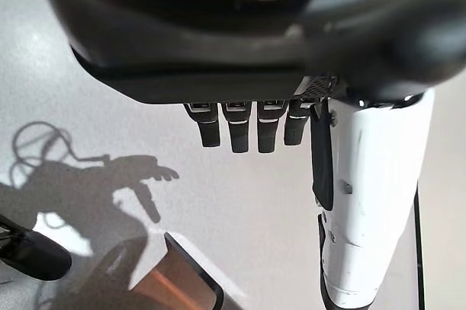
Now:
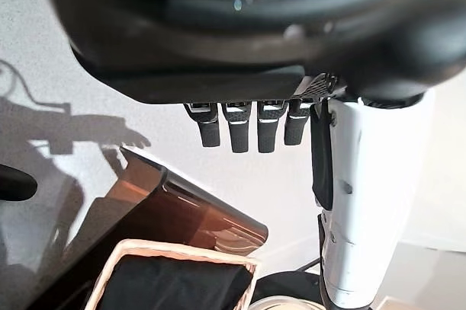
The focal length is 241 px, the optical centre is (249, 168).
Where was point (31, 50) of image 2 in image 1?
[116, 132]
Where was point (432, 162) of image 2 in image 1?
out of view
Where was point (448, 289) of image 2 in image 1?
out of view
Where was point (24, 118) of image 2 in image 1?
[86, 191]
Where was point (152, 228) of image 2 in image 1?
out of view
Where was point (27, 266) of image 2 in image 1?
out of view
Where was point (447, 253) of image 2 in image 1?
out of view
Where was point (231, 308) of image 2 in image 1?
out of view
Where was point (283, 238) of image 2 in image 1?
out of view
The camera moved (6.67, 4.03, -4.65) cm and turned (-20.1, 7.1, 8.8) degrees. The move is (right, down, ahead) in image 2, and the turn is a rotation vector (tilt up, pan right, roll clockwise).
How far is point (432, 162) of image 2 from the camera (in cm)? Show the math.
Same point in image 1: out of view, so can't triangulate
Estimated depth ≈ 115.4 cm
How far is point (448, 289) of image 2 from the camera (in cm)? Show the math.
Same point in image 1: out of view, so can't triangulate
Estimated depth ≈ 99.1 cm
